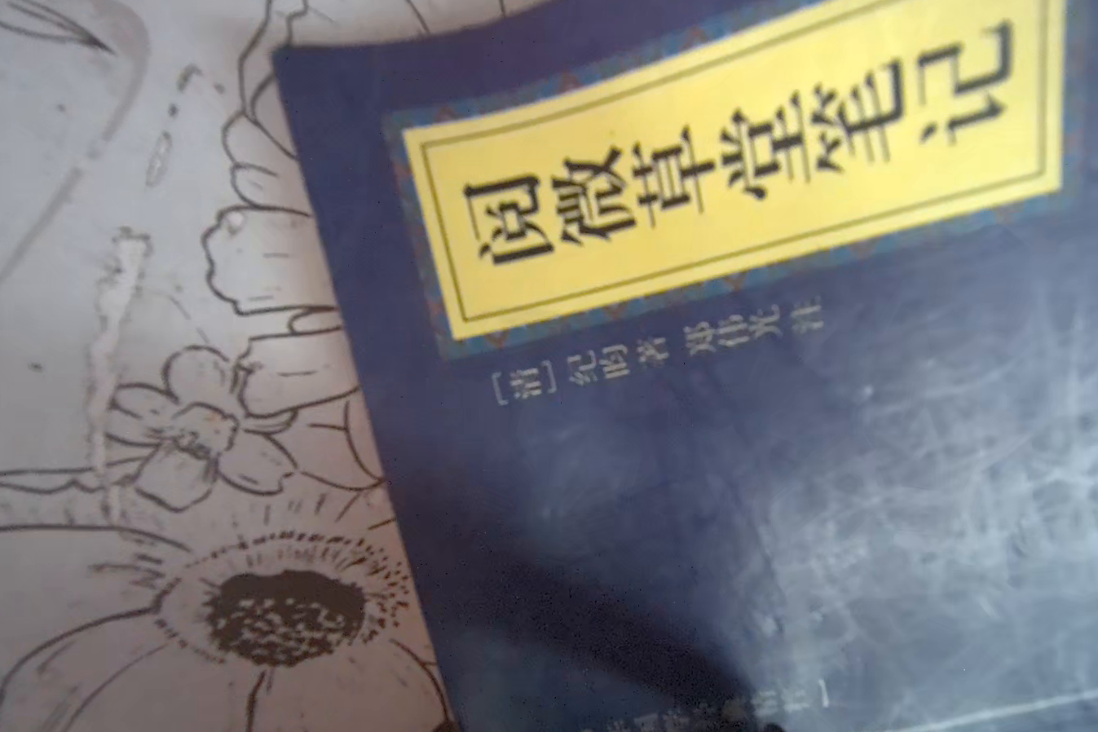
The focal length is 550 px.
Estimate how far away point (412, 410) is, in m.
0.092
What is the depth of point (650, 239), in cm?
8.2
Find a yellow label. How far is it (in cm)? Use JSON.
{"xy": [866, 119], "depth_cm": 7.5}
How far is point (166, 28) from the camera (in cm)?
8.8
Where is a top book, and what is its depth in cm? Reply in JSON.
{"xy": [882, 306], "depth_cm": 8.0}
